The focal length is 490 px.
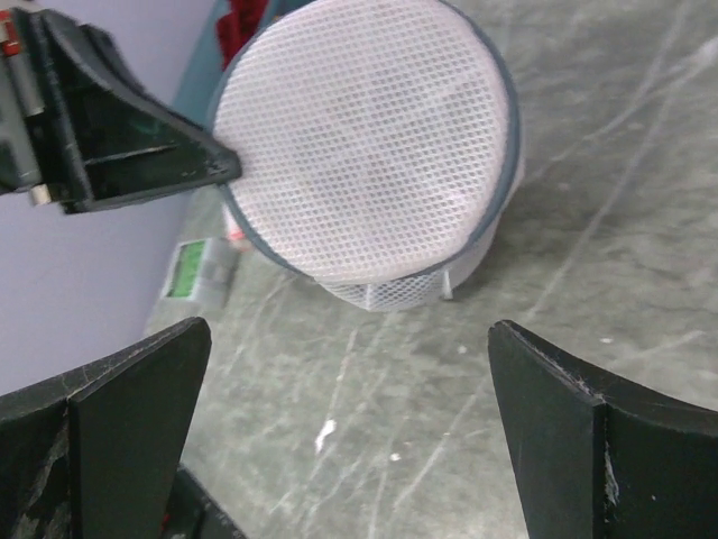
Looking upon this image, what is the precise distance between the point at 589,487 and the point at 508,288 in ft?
0.85

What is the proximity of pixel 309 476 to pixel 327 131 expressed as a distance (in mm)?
297

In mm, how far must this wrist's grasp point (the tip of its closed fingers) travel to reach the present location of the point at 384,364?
252

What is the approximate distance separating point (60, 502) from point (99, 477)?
1.1cm

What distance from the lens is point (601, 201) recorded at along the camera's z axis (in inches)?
11.85

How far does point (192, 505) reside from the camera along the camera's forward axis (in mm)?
526

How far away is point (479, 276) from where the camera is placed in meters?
0.35

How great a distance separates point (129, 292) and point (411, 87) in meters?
0.70

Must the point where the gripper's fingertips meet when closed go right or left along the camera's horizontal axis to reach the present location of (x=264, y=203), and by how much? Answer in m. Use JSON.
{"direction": "left", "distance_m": 0.049}

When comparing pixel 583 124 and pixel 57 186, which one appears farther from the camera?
pixel 583 124

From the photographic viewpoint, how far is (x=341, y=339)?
440 mm

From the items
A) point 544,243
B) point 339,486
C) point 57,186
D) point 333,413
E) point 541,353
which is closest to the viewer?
point 541,353

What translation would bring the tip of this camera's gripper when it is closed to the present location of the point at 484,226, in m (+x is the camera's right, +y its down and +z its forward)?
(0.067, -0.040, 0.098)

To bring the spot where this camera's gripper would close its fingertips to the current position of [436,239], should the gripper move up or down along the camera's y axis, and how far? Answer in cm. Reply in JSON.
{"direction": "up", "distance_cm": 3.3}

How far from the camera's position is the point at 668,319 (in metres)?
0.25

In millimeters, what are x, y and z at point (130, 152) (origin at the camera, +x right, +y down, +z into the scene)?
(-123, -63, 262)

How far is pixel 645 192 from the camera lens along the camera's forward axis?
28.3 cm

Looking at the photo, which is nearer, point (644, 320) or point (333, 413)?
point (644, 320)

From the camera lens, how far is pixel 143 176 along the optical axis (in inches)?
10.44

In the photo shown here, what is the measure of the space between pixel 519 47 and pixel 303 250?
26.7 cm

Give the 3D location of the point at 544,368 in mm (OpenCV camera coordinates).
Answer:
(39, 21, 101)

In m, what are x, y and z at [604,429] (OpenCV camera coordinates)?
(0.039, 0.025, 0.076)

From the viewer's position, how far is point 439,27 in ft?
0.80

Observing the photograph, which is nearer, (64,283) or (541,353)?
(541,353)

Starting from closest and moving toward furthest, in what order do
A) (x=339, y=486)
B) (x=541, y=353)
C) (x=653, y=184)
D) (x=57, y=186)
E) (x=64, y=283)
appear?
(x=541, y=353)
(x=57, y=186)
(x=653, y=184)
(x=339, y=486)
(x=64, y=283)

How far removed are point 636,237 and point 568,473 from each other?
23.2 centimetres

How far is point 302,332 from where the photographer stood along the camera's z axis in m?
0.49
